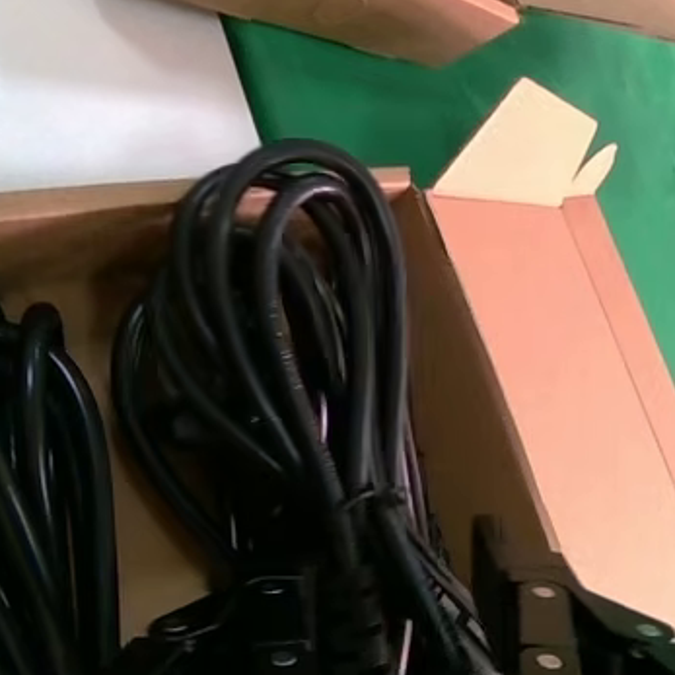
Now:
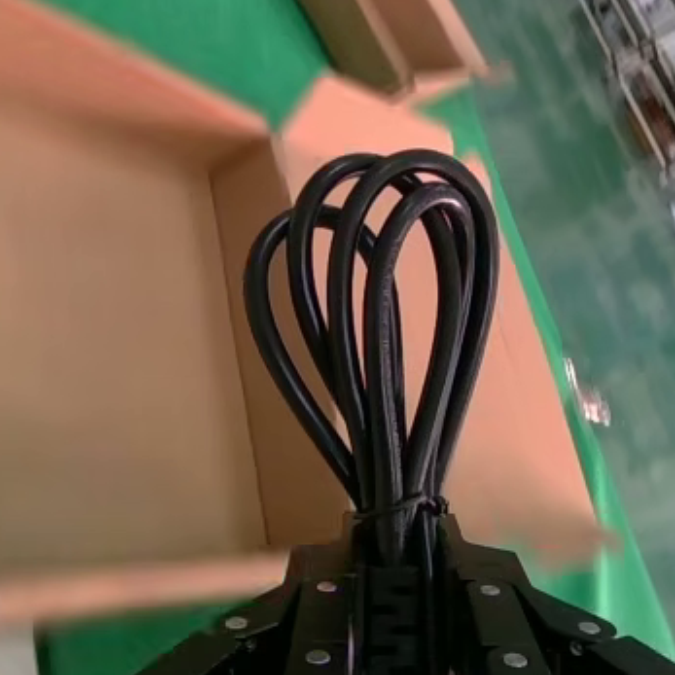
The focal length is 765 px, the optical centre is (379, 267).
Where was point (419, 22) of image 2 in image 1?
out of view
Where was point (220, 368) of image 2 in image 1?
out of view
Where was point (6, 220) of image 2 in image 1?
out of view
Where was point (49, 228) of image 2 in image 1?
out of view
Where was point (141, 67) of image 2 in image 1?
out of view
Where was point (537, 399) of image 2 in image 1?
out of view
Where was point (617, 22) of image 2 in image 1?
out of view
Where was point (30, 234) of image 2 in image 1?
out of view
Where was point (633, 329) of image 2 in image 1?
out of view
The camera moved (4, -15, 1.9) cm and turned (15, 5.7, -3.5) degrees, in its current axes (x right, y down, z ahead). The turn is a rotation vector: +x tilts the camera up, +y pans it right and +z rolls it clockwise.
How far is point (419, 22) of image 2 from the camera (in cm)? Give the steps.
Same point in image 1: out of view, so can't triangulate
Depth ≈ 78.6 cm
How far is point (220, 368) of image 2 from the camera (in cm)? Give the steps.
Same point in image 1: out of view, so can't triangulate
Depth ≈ 39.6 cm
